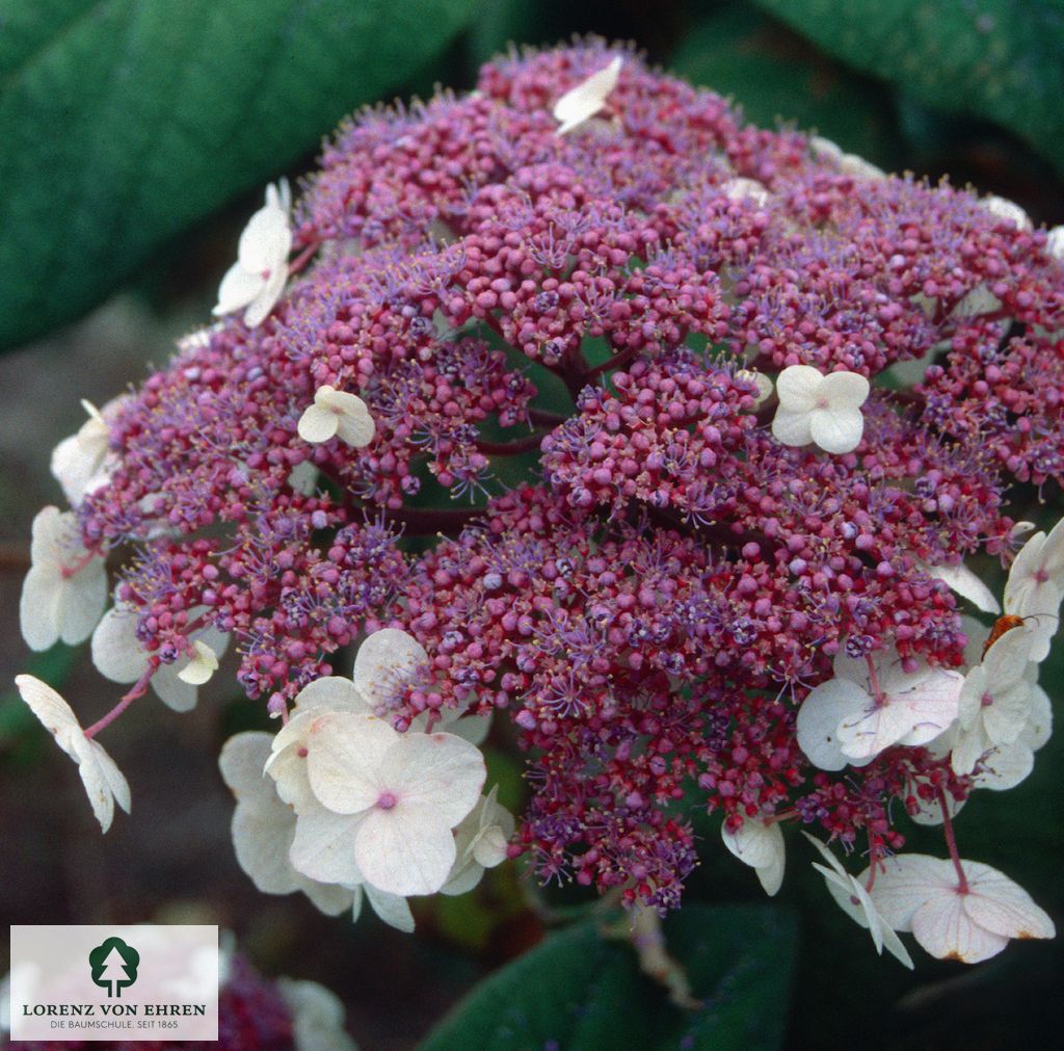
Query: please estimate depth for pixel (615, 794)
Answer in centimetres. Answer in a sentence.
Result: In this image, the depth of pixel (615, 794) is roughly 25.5 cm.
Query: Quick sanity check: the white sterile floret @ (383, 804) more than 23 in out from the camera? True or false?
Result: False
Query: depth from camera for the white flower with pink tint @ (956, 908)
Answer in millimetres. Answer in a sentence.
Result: The estimated depth of the white flower with pink tint @ (956, 908) from the camera is 260 mm.
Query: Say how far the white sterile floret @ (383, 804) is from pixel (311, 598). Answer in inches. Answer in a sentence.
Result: The Euclidean distance from the white sterile floret @ (383, 804) to pixel (311, 598) measures 1.2 in.
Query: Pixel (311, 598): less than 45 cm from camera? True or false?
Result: True
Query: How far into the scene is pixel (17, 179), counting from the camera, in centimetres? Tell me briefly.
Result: Pixel (17, 179) lies at roughly 33.5 cm from the camera.
